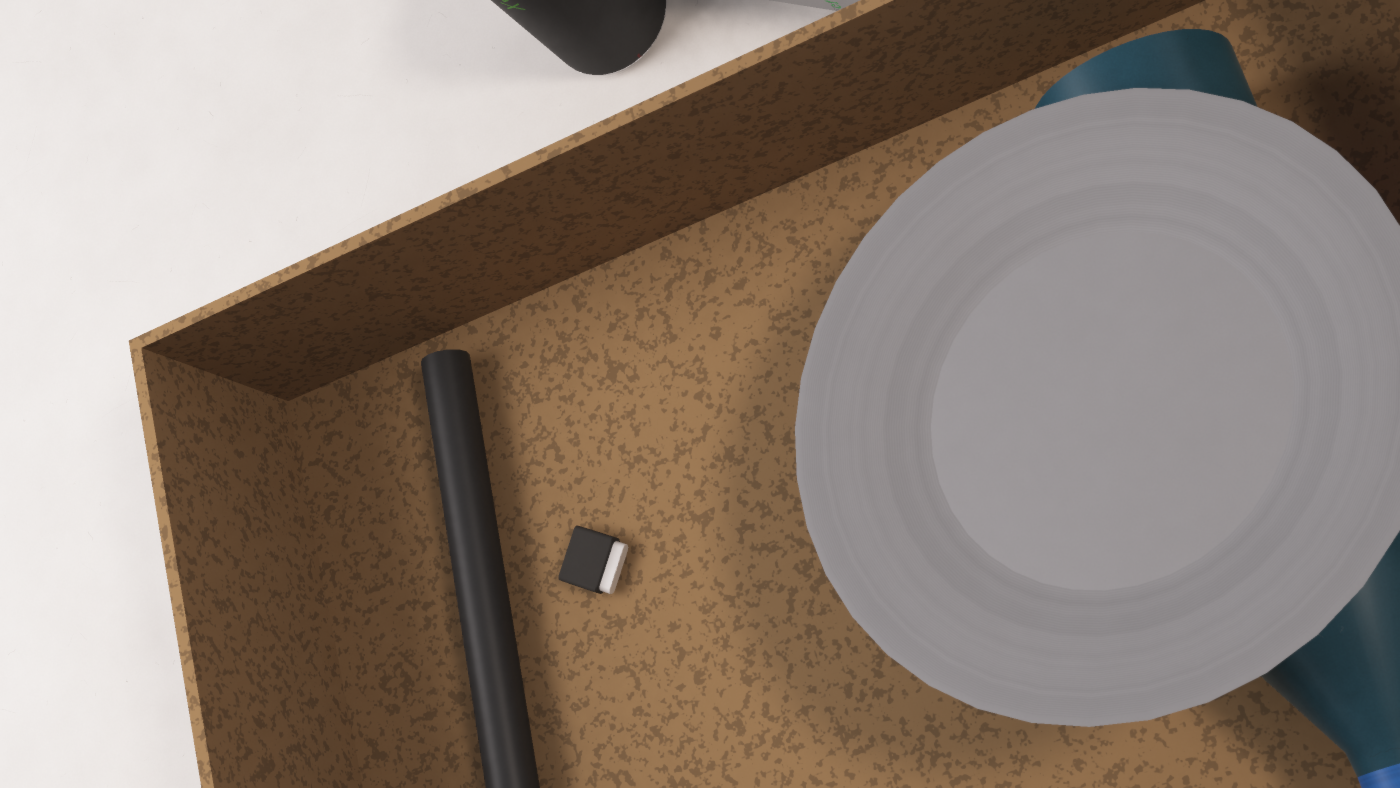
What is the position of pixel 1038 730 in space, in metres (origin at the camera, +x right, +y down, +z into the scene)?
(0.144, 0.143, 0.760)

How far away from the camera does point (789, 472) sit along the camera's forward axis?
2.726 feet

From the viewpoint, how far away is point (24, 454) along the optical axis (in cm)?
102.3

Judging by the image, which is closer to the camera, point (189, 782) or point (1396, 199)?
point (1396, 199)

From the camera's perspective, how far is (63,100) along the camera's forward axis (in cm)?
107.3

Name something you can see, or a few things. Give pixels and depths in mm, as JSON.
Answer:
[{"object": "plug", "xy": [593, 560], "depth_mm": 850}]

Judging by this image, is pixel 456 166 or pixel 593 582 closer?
pixel 593 582

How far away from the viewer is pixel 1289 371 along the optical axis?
2.130 ft

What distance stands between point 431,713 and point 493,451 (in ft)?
0.435

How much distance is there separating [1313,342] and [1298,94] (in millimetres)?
177

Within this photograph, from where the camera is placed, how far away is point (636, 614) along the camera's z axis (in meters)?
0.845

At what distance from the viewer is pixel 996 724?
767 mm

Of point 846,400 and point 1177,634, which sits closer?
point 1177,634

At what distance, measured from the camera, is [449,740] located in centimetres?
87.0

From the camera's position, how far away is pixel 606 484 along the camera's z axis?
86.7 cm

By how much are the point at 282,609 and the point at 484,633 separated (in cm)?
10.7

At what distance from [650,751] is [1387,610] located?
339 millimetres

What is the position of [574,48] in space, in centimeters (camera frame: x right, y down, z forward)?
(-6.2, -17.2, 88.7)
